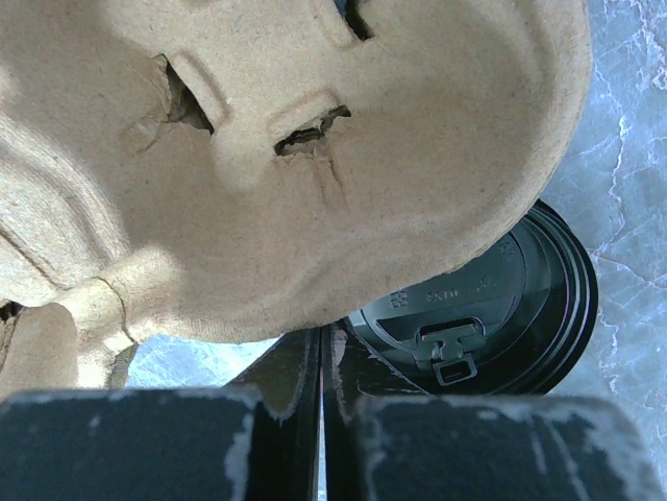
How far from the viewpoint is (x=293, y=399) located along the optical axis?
0.230 ft

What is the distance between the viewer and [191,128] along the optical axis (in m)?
0.112

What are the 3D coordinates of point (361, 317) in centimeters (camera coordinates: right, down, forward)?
(1.0, 2.6, 17.2)

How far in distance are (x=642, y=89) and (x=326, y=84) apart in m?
0.123

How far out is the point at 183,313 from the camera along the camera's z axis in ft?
0.320

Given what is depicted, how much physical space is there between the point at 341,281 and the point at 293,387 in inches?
1.08

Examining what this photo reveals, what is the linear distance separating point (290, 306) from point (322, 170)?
0.033m

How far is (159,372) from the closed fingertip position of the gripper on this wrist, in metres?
0.104

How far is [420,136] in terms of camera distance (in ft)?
0.332

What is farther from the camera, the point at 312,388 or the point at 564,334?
the point at 564,334

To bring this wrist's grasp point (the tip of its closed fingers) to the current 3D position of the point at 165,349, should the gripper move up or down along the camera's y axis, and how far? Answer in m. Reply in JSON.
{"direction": "down", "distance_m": 0.025}

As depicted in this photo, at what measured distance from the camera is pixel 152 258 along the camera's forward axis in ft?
0.327

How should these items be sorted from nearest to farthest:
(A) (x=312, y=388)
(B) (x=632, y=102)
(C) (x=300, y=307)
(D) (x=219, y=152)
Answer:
1. (A) (x=312, y=388)
2. (C) (x=300, y=307)
3. (D) (x=219, y=152)
4. (B) (x=632, y=102)

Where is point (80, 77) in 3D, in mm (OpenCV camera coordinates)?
(-51, -35, 90)

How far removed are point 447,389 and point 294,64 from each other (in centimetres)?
13.1

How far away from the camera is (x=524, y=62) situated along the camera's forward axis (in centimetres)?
7.9

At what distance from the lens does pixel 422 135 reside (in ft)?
0.331

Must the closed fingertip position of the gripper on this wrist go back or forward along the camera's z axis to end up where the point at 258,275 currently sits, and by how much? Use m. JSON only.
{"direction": "back", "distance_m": 0.045}

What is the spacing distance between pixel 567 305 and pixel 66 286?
165mm

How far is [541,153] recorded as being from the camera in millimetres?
82

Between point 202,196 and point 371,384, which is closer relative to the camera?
point 371,384

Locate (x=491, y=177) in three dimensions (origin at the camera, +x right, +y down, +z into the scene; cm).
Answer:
(3.1, -1.4, 8.8)

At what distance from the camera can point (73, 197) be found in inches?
3.26

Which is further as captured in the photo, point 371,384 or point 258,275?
point 258,275

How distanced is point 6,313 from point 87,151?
0.094 metres

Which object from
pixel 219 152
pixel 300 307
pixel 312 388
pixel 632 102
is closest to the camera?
pixel 312 388

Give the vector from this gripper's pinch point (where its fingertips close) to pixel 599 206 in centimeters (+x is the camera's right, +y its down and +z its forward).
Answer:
(11.2, -3.7, 3.3)
